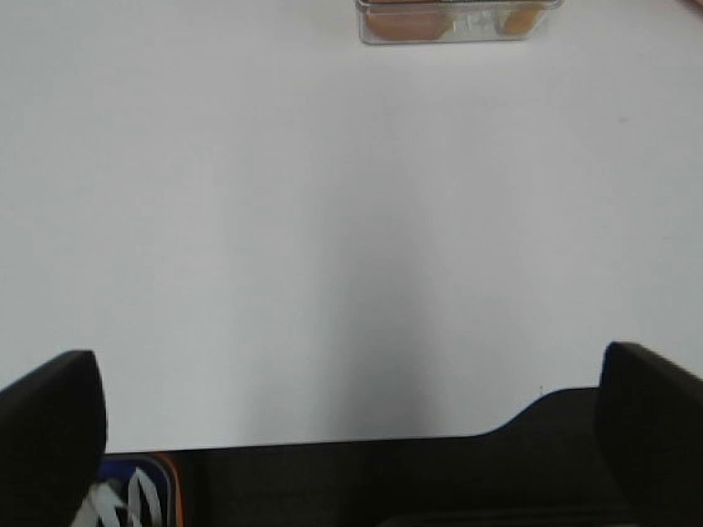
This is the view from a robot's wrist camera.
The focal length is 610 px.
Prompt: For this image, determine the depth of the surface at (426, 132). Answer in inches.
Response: 15.9 in

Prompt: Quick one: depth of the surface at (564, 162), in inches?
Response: 15.8 in

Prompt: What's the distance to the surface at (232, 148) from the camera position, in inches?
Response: 15.5 in

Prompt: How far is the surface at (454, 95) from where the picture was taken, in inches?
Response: 16.2 in

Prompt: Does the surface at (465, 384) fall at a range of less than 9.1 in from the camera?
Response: Nope

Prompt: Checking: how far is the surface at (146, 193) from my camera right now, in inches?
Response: 15.1 in

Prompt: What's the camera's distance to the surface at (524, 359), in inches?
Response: 14.6 in

